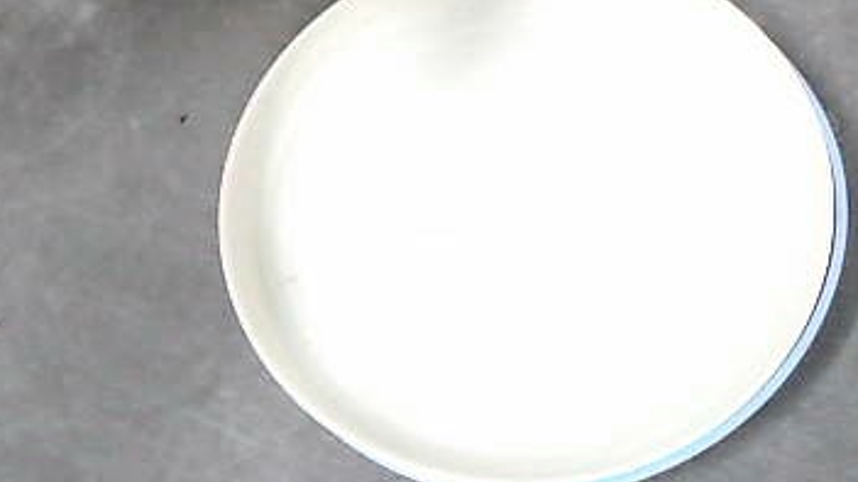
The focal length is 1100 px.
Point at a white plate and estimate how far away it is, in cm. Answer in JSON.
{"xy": [536, 201], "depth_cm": 39.5}
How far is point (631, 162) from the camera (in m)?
0.39
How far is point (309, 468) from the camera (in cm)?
38.0
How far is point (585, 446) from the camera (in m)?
0.35
